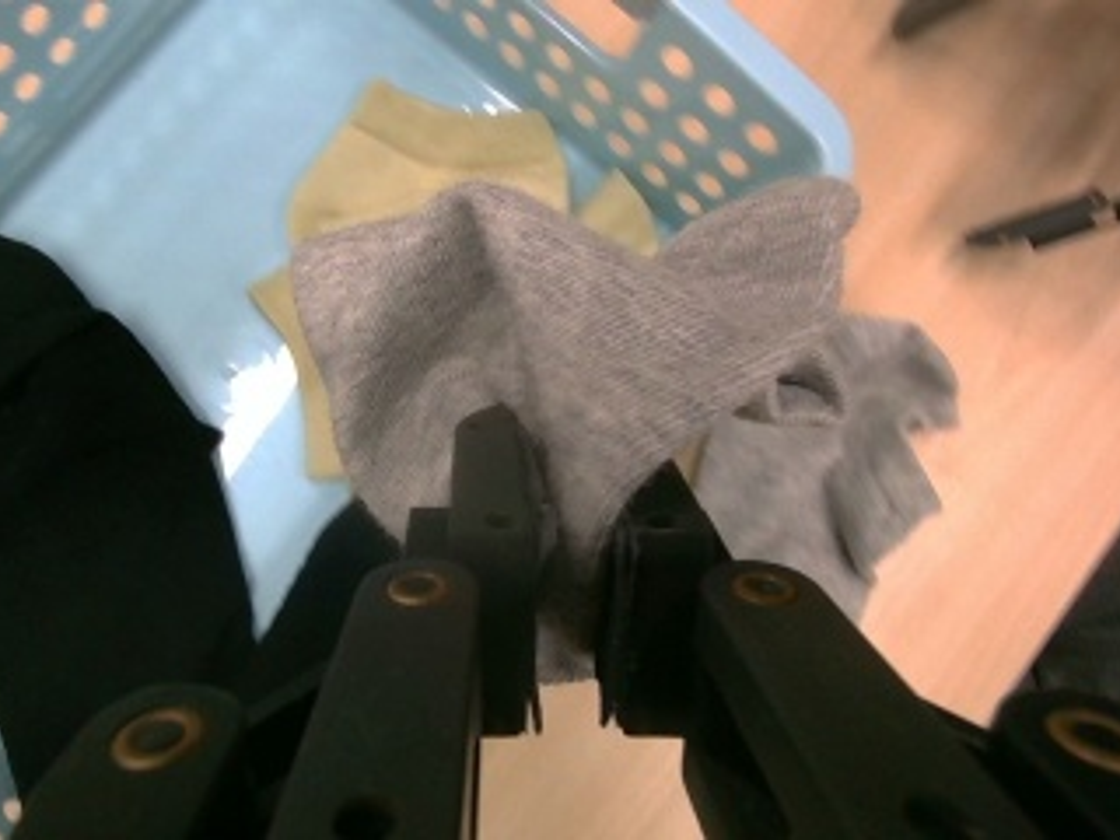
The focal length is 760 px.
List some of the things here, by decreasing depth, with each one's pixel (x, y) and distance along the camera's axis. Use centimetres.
1. yellow sock: [397, 148], 25.4 cm
2. black cloth: [306, 631], 23.5 cm

